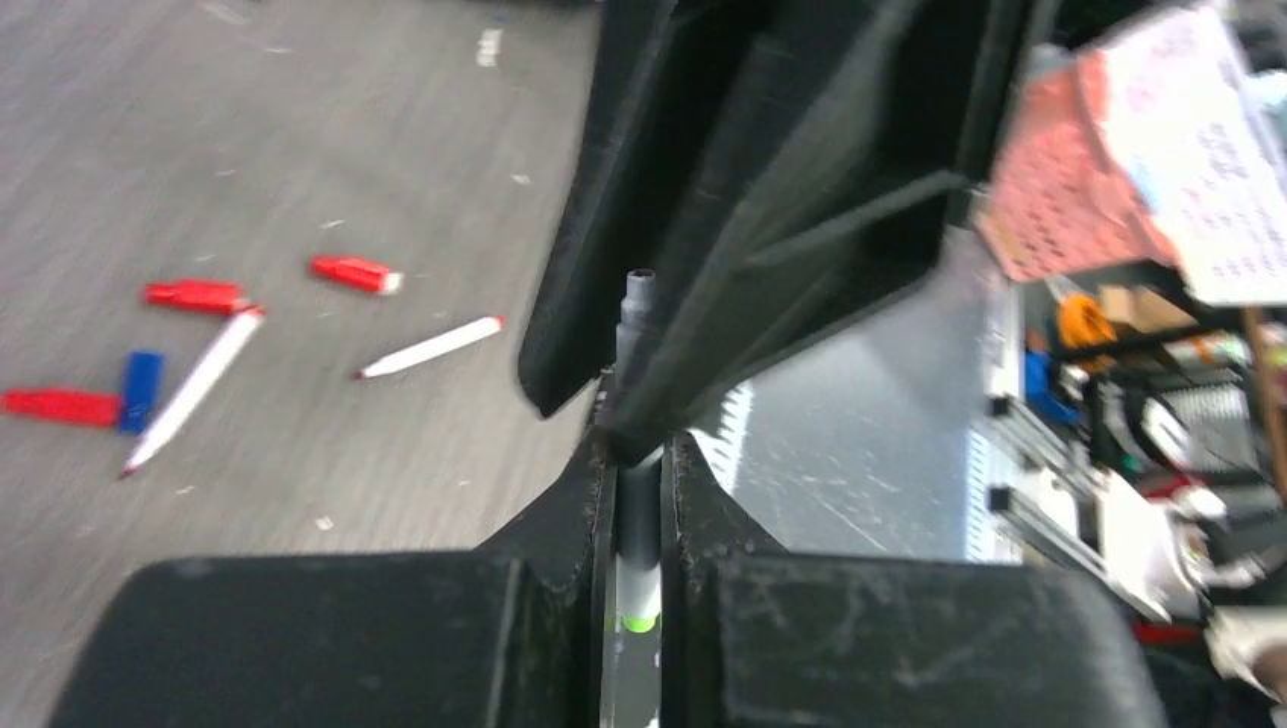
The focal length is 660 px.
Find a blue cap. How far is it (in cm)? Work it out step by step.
Position in the image: (141, 389)
Opposite edges: (129, 433), (148, 351)
Apparent size = √((148 − 129)² + (433 − 351)²) = 84 px
Actual size ≈ 3.3 cm
Distance from the camera = focal length × actual size / apparent size = 660 × 3.3 / 84 = 25.9 cm
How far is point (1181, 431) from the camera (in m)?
3.271
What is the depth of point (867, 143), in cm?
11.4
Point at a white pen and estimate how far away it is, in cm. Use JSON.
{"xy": [638, 583], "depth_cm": 13.1}
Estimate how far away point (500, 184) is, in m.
0.405
